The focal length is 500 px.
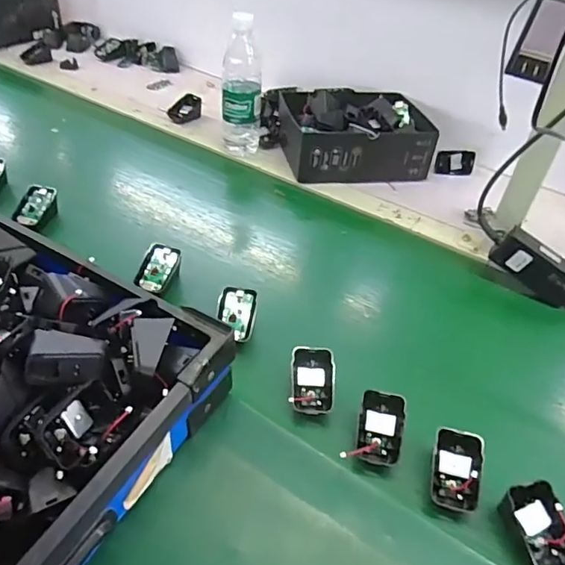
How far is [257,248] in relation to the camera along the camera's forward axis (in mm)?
725

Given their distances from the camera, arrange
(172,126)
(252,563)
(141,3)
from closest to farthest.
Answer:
1. (252,563)
2. (172,126)
3. (141,3)

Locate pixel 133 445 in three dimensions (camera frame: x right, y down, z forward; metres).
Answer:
(-0.118, 0.129, 0.391)

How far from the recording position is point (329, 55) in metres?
1.102

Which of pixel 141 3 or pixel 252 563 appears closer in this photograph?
pixel 252 563

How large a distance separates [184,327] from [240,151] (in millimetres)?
503

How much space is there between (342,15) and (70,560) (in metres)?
1.077

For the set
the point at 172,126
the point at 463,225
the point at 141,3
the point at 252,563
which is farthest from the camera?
the point at 141,3

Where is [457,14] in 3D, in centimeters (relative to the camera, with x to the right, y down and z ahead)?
(35.1, -53.9, 100.3)

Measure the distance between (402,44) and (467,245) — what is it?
0.553m

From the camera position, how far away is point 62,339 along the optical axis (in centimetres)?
43.9

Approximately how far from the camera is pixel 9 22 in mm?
1226

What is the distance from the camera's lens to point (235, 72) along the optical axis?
82.3 cm

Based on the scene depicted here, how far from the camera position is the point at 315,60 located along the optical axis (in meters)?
1.112

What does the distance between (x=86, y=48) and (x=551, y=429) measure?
1353 millimetres

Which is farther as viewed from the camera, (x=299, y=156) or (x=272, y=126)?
(x=272, y=126)

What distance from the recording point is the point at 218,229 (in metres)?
0.746

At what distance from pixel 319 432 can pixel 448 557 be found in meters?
0.164

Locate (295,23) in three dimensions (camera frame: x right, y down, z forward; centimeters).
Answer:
(2.9, -56.1, 107.3)

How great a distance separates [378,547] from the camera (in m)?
0.422

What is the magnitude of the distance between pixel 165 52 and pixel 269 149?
0.502m

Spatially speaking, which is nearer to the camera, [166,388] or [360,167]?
[166,388]

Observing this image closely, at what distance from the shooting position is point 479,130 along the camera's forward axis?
978 millimetres
